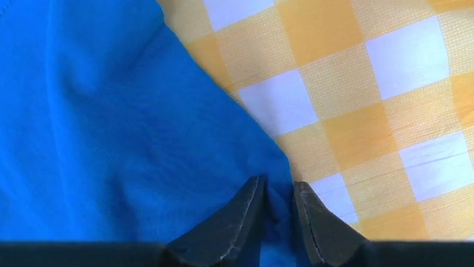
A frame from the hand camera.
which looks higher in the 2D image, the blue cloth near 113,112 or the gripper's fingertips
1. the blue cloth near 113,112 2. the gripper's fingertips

1

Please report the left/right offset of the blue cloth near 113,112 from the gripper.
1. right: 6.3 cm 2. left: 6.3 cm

2

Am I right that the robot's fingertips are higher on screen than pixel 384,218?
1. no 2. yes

2

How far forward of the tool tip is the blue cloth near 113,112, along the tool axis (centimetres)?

1.4 cm

